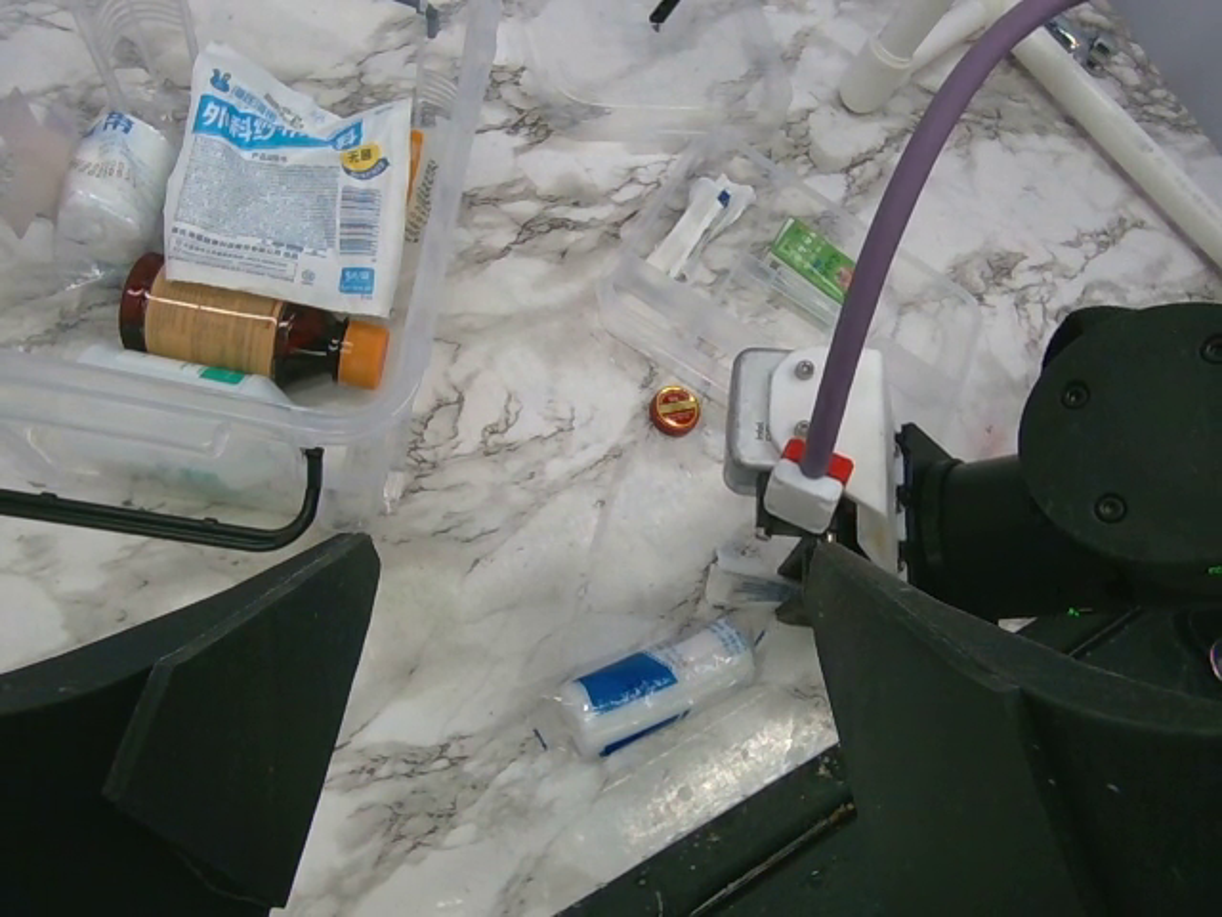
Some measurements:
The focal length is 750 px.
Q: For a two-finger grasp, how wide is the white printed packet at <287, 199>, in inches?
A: 3.5
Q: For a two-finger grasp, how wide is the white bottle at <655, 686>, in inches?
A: 1.3
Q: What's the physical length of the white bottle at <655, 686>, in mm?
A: 87
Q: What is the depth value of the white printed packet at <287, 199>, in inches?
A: 12.0
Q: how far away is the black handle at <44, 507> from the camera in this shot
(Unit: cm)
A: 23.0
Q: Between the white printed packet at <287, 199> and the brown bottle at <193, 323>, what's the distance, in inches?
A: 2.5
